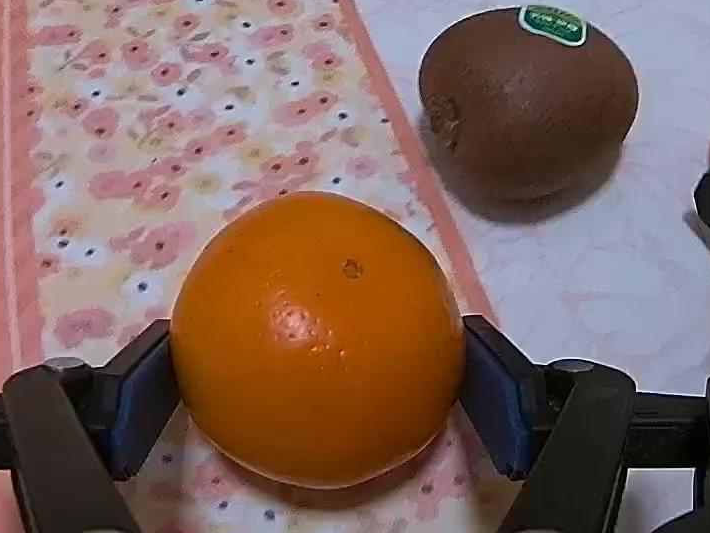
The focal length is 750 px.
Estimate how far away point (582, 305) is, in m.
0.180
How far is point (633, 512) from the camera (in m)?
0.144
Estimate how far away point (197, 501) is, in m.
0.148
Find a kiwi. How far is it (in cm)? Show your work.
Position in the image: (524, 112)
Endpoints: (507, 8), (556, 192)
Apparent span = √((556 − 507)² + (192 − 8)²) = 190 px
Physical span ≈ 4.8 cm
Distance = focal length × physical span / apparent span = 750 × 4.8 / 190 = 18.9 cm
